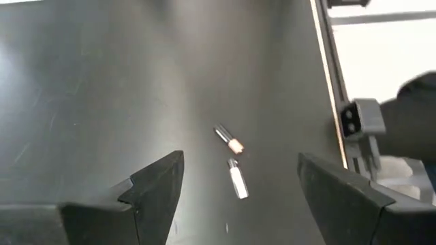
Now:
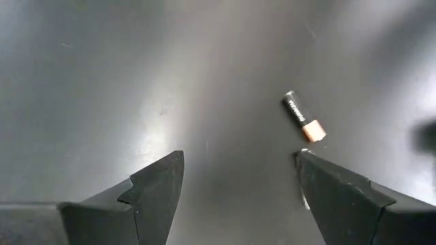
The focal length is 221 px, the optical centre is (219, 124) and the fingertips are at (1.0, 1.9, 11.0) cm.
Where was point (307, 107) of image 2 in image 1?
[229, 132]
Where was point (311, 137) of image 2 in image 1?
[235, 151]
